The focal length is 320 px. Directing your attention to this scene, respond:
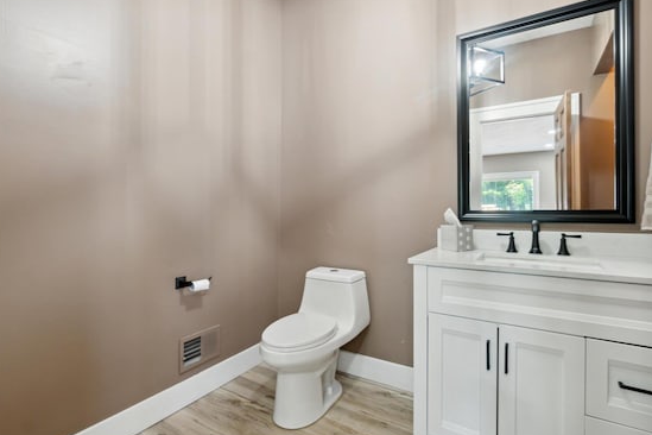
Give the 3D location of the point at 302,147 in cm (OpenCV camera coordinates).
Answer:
(-18, -52, 238)

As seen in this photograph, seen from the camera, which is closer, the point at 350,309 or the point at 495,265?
the point at 495,265

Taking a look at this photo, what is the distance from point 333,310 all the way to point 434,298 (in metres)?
0.76

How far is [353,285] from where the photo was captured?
198 centimetres

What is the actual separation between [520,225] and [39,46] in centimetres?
230

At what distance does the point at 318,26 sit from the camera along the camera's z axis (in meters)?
2.27

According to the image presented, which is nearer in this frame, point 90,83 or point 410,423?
point 90,83

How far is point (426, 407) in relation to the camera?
144 cm

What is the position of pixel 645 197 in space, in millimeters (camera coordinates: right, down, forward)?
(1325, -84, 1393)

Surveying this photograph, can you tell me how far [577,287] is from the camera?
1.16 m

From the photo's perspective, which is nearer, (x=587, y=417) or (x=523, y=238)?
(x=587, y=417)

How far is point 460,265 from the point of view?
134 cm

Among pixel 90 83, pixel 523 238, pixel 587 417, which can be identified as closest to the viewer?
pixel 587 417

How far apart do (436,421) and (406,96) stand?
66.4 inches

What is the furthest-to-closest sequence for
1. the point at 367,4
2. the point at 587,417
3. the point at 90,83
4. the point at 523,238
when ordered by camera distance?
the point at 367,4 > the point at 523,238 > the point at 90,83 > the point at 587,417

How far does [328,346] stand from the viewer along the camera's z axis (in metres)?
1.70

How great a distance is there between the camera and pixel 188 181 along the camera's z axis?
182cm

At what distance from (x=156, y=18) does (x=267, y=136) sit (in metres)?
0.97

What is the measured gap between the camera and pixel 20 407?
122 centimetres

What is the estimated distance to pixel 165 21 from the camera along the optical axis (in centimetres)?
167

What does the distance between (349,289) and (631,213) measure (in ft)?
4.51

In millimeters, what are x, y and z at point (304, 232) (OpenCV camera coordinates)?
(-163, 107, 2375)

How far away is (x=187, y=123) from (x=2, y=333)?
48.3 inches
